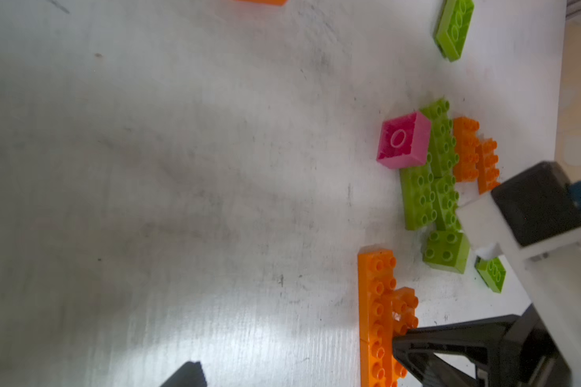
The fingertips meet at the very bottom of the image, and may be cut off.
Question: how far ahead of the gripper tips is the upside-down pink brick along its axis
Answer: approximately 13.6 cm

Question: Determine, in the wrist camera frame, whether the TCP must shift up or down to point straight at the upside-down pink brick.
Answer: up

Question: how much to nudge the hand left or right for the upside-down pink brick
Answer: right: 6.6 cm

